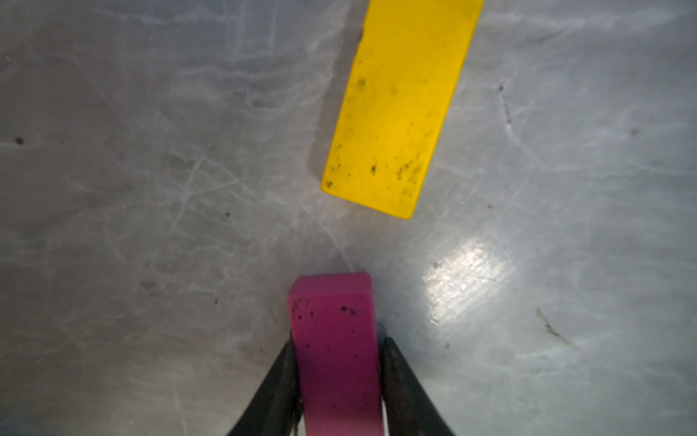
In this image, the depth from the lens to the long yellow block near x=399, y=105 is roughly 7.1 centimetres.
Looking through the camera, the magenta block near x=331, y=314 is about 8.1 centimetres away.
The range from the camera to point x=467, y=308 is 9.2 centimetres.
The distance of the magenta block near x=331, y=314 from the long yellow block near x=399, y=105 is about 6.4 centimetres.
